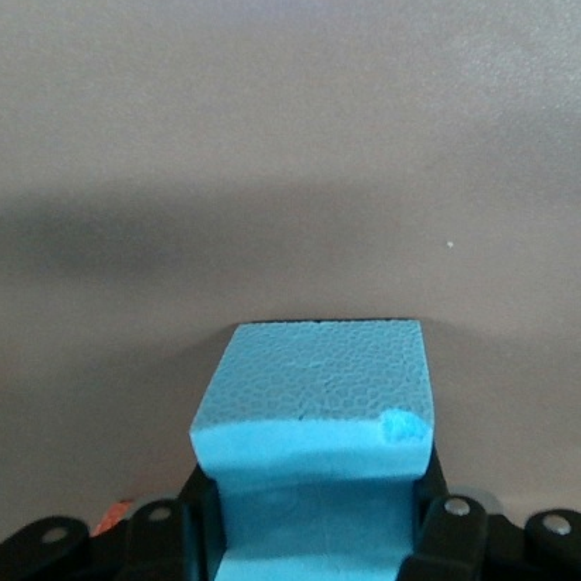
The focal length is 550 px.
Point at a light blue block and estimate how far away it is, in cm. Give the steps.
Pixel: (313, 430)
Edges: (196, 456), (429, 456)
Size in pixels = 429 - 196 = 233 px
Actual size ≈ 5.2 cm
Distance = focal length * actual size / size in pixels = 550 * 5.2 / 233 = 12.3 cm
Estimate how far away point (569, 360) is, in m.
0.186
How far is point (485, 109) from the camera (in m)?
0.168
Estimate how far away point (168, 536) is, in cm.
10.6
